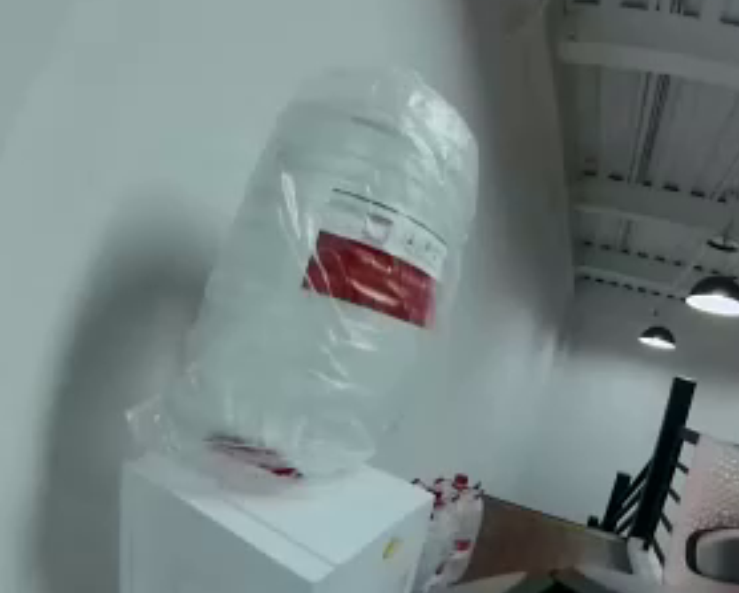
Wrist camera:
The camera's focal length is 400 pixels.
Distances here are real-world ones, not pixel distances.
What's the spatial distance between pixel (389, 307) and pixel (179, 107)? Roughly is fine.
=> 0.51 m
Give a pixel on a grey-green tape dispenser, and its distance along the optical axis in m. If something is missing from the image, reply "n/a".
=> n/a
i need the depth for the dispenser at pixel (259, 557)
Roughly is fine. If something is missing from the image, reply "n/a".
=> 0.32 m
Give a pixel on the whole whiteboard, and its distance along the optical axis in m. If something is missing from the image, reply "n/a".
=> n/a
